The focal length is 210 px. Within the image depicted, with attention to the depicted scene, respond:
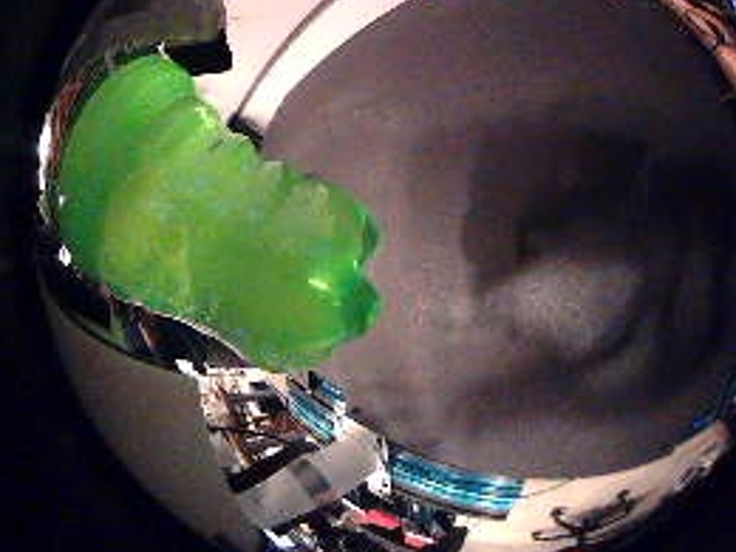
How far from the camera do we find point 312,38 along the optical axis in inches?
17.15

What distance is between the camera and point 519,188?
5.70 inches

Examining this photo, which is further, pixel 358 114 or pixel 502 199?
pixel 358 114

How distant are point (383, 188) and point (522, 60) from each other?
243 mm

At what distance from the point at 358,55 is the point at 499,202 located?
54.8cm

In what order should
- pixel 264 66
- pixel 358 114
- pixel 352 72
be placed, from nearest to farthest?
pixel 358 114
pixel 352 72
pixel 264 66

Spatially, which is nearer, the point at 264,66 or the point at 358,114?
the point at 358,114

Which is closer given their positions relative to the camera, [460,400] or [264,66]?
[460,400]

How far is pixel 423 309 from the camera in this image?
214mm

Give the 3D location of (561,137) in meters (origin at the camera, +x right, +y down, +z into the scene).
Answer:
(0.169, -0.112, 0.110)

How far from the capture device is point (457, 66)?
0.178m

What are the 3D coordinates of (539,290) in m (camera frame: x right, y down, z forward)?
(0.132, 0.020, 0.139)

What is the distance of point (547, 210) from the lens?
130 mm

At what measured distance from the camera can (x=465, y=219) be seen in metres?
0.182

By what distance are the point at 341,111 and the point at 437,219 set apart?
0.340 m

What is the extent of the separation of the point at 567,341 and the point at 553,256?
0.231ft

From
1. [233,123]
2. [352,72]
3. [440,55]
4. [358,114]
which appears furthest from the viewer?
[233,123]

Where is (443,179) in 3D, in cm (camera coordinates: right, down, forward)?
(7.7, -9.9, 19.8)

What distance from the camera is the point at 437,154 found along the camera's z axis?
0.666ft

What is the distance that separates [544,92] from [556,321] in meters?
0.224

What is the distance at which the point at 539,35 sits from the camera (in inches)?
3.52

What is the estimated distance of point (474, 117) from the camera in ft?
0.555

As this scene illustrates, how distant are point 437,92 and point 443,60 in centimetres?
7.0
